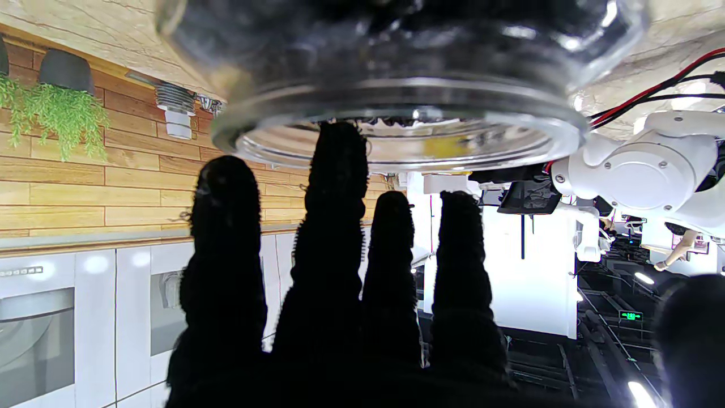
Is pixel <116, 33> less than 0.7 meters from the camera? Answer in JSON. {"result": true}
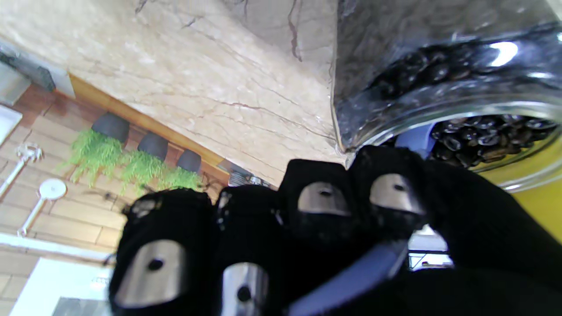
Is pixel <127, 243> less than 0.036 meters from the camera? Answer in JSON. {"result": false}
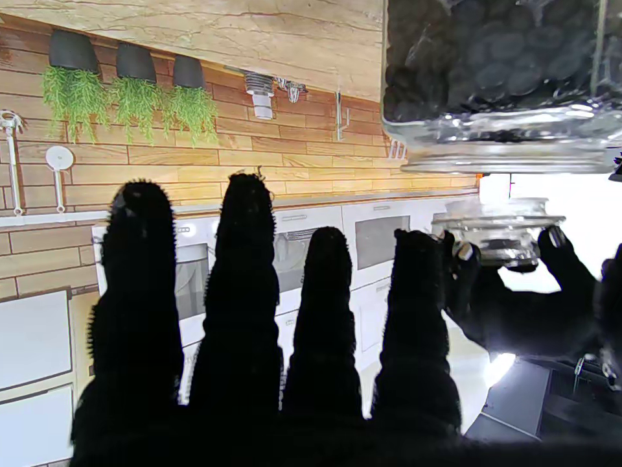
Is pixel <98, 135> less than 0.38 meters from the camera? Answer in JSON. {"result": false}
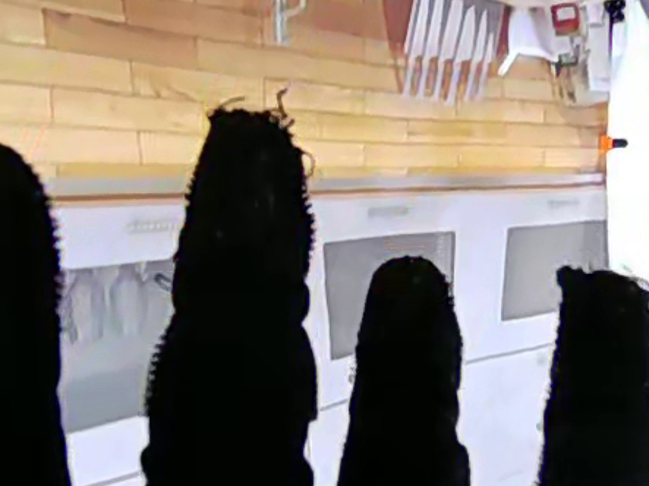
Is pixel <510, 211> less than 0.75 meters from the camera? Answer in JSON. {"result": false}
